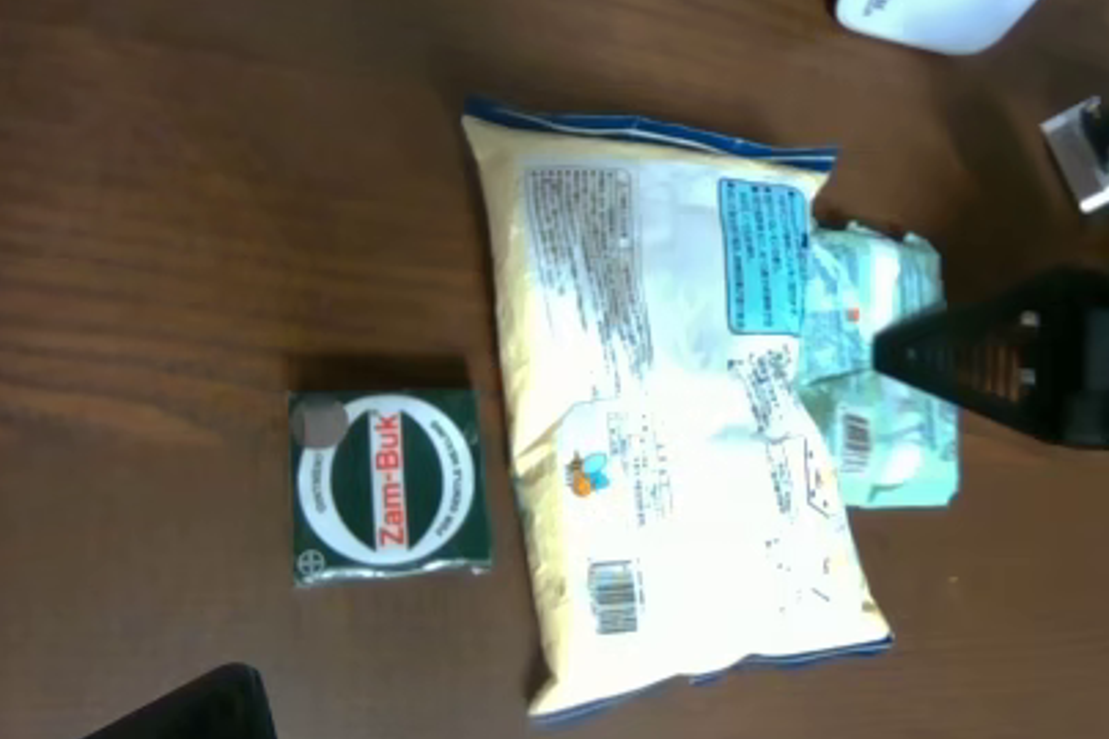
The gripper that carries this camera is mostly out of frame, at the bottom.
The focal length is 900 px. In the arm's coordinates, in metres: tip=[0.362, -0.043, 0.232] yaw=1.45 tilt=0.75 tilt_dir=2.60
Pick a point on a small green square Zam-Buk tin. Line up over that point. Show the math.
Small green square Zam-Buk tin: at (388, 446)
Going straight down, the gripper lands at: (442, 628)
Gap right in the image ≈ -0.024 m
Gap up in the image ≈ 0.059 m
Image right, in the arm's axes = (cos(yaw), sin(yaw)) = (cos(1.45), sin(1.45)) = (0.121, 0.993)
Image up, in the arm's axes = (-sin(yaw), cos(yaw)) = (-0.993, 0.121)
Move = gap right × image right + gap up × image up = -0.024 × (0.121, 0.993) + 0.059 × (-0.993, 0.121) = (-0.061, -0.017) m
Target = tip + move = (0.362, -0.043) + (-0.061, -0.017) = (0.301, -0.060) m
Distance to move = √((-0.061)² + (-0.017)²) = 0.063 m
Lined up to begin with (within 0.02 m)? 0.063 ≥ 0.02, so no
